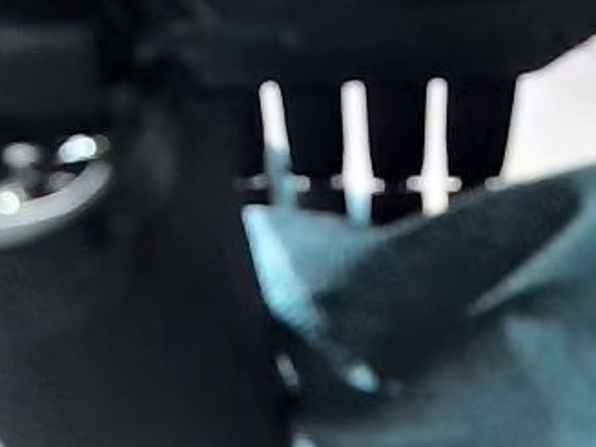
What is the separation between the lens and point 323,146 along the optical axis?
0.12 m

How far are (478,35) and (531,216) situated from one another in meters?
0.04

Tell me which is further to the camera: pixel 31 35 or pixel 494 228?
pixel 494 228

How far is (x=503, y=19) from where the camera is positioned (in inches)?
2.28

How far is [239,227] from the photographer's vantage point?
0.07m

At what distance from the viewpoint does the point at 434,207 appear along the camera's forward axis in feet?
0.39

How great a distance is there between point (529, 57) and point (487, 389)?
0.05 m

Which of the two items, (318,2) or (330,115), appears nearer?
(318,2)

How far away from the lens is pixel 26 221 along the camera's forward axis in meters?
0.06

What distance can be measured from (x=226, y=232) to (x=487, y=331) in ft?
0.15

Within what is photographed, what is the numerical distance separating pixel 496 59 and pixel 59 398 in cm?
6.7

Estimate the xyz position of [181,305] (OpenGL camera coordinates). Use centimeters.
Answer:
(-1.3, -0.9, -6.7)

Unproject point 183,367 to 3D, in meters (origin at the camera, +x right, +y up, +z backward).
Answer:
(-0.013, -0.017, -0.070)

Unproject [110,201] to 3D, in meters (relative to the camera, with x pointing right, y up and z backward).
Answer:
(-0.018, 0.002, -0.059)

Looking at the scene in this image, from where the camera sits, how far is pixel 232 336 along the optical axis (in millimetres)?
74

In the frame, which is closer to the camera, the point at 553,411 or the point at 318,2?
the point at 318,2

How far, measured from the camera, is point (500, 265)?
92 mm

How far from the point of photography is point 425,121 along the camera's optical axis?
0.11m

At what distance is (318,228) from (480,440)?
1.88 inches

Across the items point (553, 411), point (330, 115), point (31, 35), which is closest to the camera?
point (31, 35)

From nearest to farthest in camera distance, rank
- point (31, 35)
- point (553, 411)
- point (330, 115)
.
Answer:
1. point (31, 35)
2. point (553, 411)
3. point (330, 115)

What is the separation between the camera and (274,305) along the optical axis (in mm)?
95

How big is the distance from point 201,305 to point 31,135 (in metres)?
0.03
